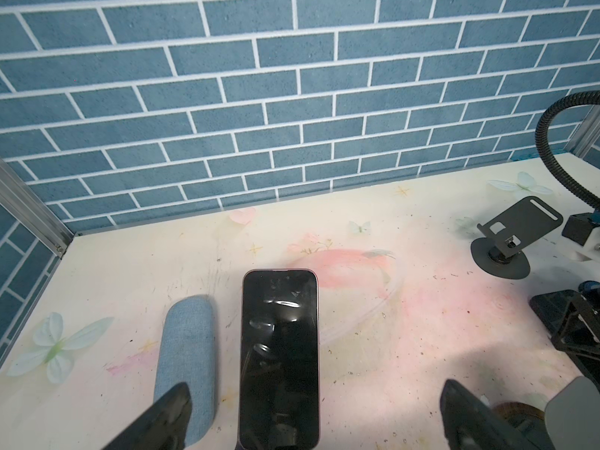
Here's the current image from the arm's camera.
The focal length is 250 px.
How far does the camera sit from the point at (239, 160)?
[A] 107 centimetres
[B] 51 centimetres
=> [B] 51 centimetres
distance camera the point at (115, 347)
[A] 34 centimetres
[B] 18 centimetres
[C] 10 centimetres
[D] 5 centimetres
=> [A] 34 centimetres
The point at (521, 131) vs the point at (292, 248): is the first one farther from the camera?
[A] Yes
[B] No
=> [A] Yes
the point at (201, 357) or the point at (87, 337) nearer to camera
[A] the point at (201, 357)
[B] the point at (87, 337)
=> [A] the point at (201, 357)
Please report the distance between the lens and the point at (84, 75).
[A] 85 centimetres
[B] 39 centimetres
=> [B] 39 centimetres
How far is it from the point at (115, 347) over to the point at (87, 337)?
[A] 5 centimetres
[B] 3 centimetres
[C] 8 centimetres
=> [A] 5 centimetres
